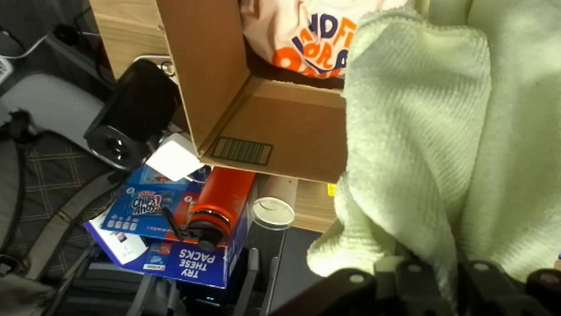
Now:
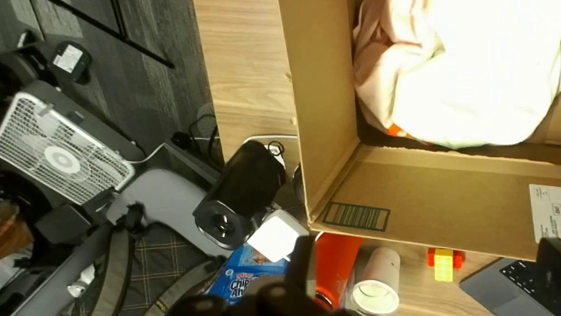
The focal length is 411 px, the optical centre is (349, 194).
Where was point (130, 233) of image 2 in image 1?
[17, 143]
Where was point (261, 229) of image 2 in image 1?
[158, 152]
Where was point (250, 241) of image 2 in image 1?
[148, 163]
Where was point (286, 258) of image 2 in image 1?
[187, 178]
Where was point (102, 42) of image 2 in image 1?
out of view
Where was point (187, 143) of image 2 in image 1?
[74, 38]
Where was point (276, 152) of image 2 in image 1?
[170, 73]
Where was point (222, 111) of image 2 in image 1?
[106, 26]
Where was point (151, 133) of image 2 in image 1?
[27, 23]
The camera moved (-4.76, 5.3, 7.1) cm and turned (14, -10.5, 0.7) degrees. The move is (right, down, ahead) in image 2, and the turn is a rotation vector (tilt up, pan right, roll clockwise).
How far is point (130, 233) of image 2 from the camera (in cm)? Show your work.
Same point in image 1: (17, 143)
Lens distortion: small
With the camera's turn undone = (17, 143) rotated by (-14, 10.5, -0.7) degrees = (126, 247)
Parallax in y = 247 - 233 = 14 px
Pixels from centre = 247 - 194 = 53 px
Depth = (focal length * move down - pixels from centre * move ahead) / parallax = (411 * 5.3 - 53 * 7.1) / 14 = (2178.3 - 376.3) / 14 = 1802 / 14 = 128.7 cm
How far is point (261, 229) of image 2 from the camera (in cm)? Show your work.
Same point in image 1: (158, 152)
Lens distortion: small
With the camera's turn undone = (158, 152) rotated by (-14, 10.5, -0.7) degrees = (243, 254)
Parallax in y = 254 - 229 = 25 px
Pixels from centre = 254 - 194 = 60 px
Depth = (focal length * move down - pixels from centre * move ahead) / parallax = (411 * 5.3 - 60 * 7.1) / 25 = (2178.3 - 426) / 25 = 1752.3 / 25 = 70.1 cm
